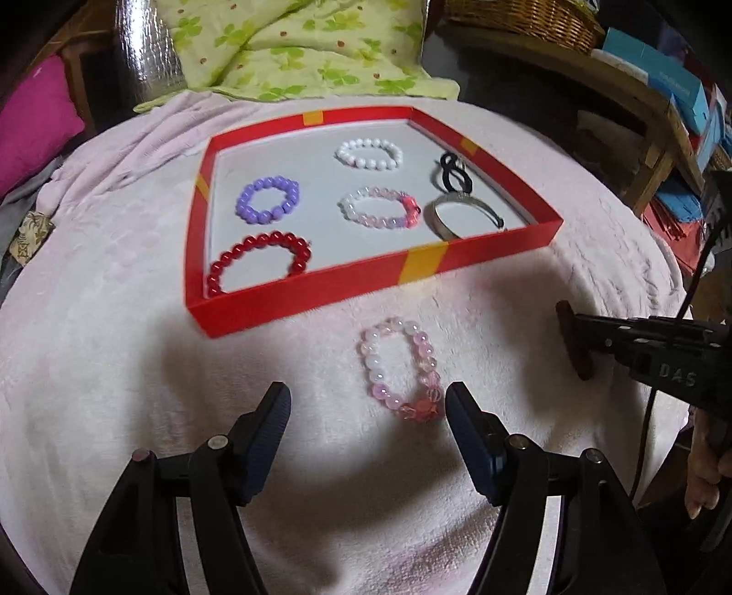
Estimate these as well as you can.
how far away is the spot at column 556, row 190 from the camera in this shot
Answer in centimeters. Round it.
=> Around 28 cm.
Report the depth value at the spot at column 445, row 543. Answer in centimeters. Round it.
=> I'd say 9 cm.
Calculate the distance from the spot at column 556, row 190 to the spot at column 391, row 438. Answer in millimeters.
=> I get 359 mm.
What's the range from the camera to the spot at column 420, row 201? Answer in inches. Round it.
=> Maybe 8 in.
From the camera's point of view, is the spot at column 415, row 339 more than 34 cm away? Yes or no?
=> no
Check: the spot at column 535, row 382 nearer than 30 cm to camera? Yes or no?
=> yes
